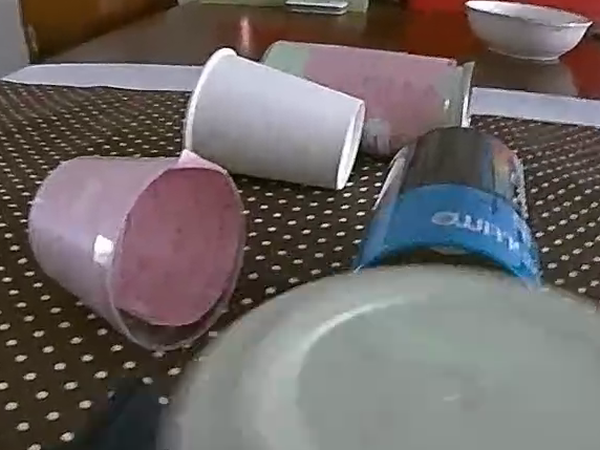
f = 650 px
Q1. Could you tell me whether the frosted white cup at (256,121) would fit into a gap 4 centimetres wide?
A1. no

Q2. Which of the white bowl at (518,30) and the frosted white cup at (256,121) is the camera farther from?
A2. the white bowl

Q3. Estimate the actual length of the frosted white cup at (256,121). (in cm)
A3. roughly 9.7 centimetres

Q4. Measure how far the pink cup at (140,239) and the frosted white cup at (256,121) are from each other. (in cm)
A4. roughly 14.9 centimetres

